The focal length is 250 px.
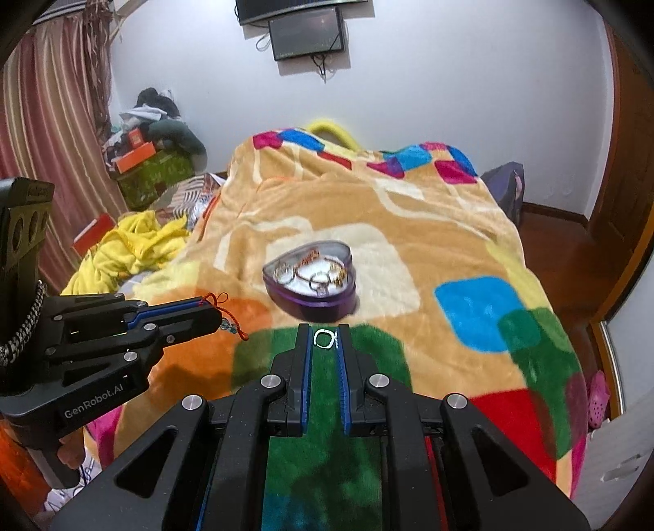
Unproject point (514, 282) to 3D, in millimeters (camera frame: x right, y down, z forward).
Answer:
(233, 14, 234)

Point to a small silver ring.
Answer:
(323, 338)

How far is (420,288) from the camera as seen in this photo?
0.254 m

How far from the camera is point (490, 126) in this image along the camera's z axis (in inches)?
41.10

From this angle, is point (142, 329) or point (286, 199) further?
point (286, 199)

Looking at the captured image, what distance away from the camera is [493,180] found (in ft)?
3.624

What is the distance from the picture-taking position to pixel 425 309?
23.0 cm

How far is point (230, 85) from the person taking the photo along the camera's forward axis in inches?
47.78

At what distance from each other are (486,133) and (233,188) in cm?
143.2

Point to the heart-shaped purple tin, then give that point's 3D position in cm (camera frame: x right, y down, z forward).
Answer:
(312, 281), at (-0.6, 1.1, 25.0)

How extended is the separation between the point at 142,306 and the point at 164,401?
95 millimetres

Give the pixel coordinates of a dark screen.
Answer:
[309,34]

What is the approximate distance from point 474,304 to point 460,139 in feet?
4.656

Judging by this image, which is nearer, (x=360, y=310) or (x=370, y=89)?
(x=360, y=310)

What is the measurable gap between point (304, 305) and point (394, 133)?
1.404 metres

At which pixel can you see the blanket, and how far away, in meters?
(429, 228), 0.328 meters

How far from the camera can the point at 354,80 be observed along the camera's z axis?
3.594 feet

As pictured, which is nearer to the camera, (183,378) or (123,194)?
(183,378)

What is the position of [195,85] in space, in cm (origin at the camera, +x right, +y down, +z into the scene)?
(-83.2, -125.4, 121.8)

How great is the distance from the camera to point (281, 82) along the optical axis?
3.848ft

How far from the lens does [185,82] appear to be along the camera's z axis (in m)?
1.195
